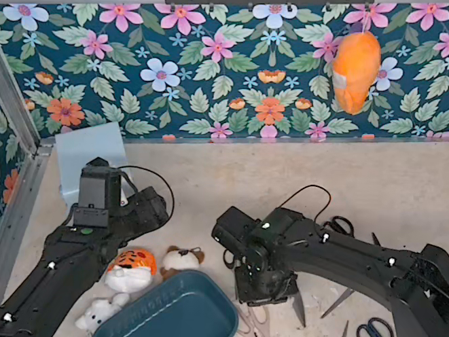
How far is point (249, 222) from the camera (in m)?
0.772
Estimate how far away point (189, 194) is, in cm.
115.1
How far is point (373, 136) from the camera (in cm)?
126.2
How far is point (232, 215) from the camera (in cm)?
78.0
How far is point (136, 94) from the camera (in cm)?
115.9
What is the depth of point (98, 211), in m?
0.696
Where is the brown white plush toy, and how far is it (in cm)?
(176, 259), 98.5 cm
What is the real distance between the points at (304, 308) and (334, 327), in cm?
6.4
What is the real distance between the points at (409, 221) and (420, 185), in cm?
10.9
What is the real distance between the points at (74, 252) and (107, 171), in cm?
15.2
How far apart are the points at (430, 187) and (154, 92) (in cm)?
67.5
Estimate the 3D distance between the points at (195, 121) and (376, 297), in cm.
75.9
